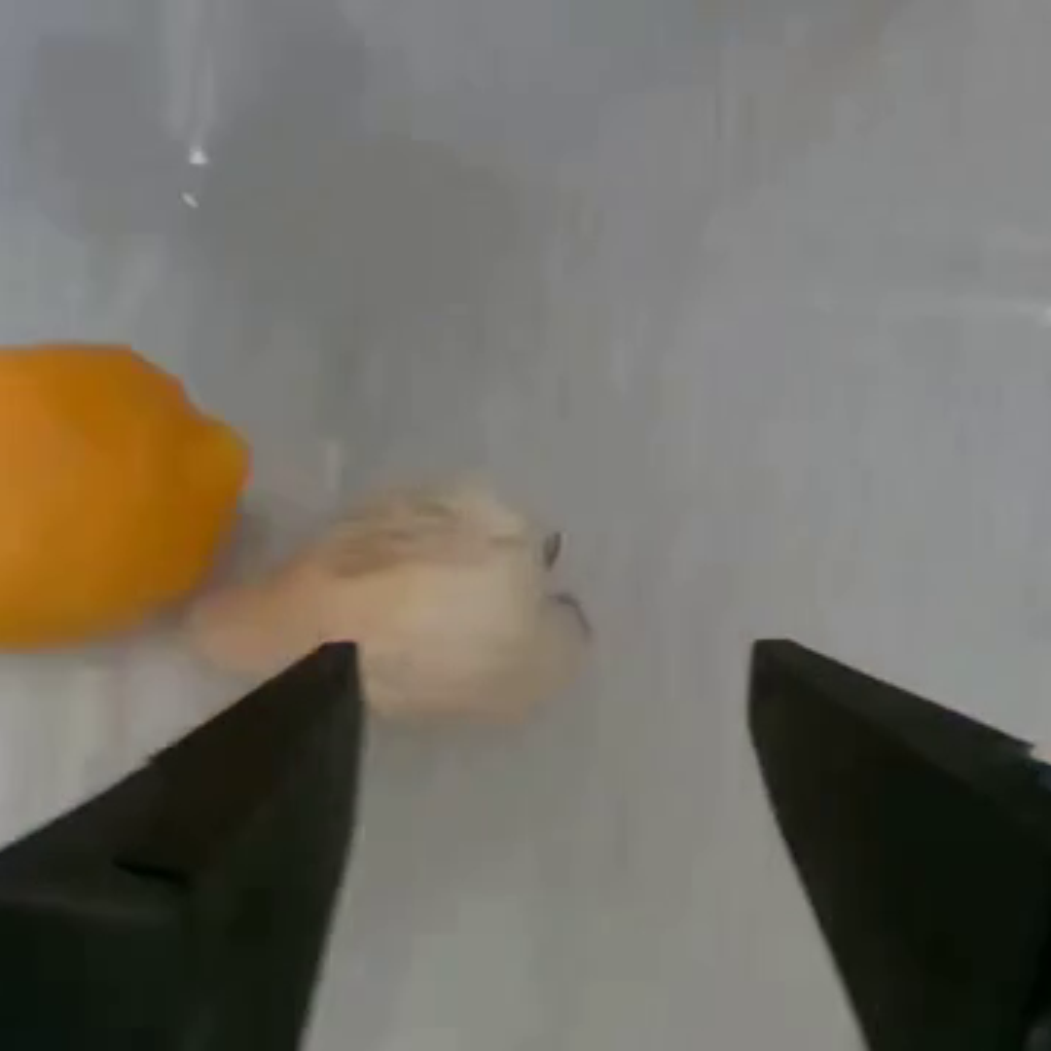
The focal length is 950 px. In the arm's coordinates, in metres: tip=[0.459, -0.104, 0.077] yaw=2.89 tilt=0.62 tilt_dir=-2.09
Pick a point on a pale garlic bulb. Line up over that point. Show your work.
Pale garlic bulb: at (404, 597)
Going straight down, the gripper lands at: (455, 726)
Error right in the picture ≈ -0.015 m
Error up in the picture ≈ 0.017 m
Picture right, in the arm's axes = (cos(yaw), sin(yaw)) = (cos(2.89), sin(2.89)) = (-0.969, 0.249)
Picture up, in the arm's axes = (-sin(yaw), cos(yaw)) = (-0.249, -0.969)
Move = error right × picture right + error up × picture up = -0.015 × (-0.969, 0.249) + 0.017 × (-0.249, -0.969) = (0.010, -0.020) m
New position = tip + move = (0.459, -0.104) + (0.010, -0.020) = (0.469, -0.124) m
Distance to move = √(0.010² + (-0.020)²) = 0.022 m
Lined up already (within 0.02 m)? 0.022 ≥ 0.02, so no
